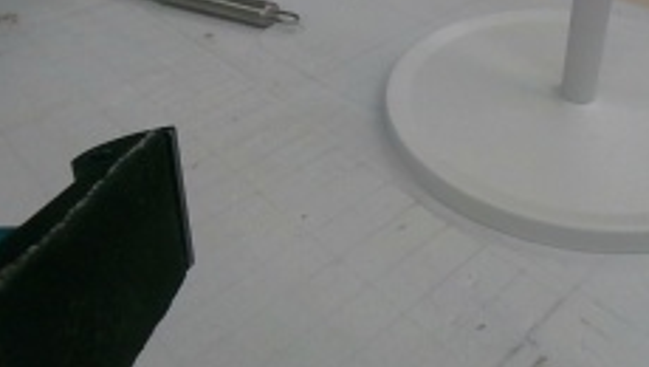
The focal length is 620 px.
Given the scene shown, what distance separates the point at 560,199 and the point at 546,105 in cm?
7.3

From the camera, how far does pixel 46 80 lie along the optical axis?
0.393 meters

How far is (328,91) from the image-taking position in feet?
1.171

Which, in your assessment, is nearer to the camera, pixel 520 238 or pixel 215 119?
pixel 520 238

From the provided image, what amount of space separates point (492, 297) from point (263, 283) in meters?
0.091

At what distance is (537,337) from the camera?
0.222 m

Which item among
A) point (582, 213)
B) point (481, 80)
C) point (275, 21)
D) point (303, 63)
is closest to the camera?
point (582, 213)

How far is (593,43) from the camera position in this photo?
0.287 metres

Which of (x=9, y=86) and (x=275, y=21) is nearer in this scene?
(x=9, y=86)

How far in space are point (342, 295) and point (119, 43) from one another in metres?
0.266

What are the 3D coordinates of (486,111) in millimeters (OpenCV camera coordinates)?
(85, -37, 311)

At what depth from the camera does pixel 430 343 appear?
226 millimetres

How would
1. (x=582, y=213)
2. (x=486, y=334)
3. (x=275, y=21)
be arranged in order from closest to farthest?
1. (x=486, y=334)
2. (x=582, y=213)
3. (x=275, y=21)

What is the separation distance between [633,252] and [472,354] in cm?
8.4

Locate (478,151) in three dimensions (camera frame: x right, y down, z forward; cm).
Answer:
(7.4, -1.5, 28.7)

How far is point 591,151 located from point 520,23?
0.134 metres

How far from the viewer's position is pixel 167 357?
0.772 feet

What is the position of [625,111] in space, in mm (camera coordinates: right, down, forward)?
(156, -37, 300)

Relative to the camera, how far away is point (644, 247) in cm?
24.1

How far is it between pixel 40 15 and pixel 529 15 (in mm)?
349

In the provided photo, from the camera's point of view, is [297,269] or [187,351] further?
[297,269]

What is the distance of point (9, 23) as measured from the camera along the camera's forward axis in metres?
0.459

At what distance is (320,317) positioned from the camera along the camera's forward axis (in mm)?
240
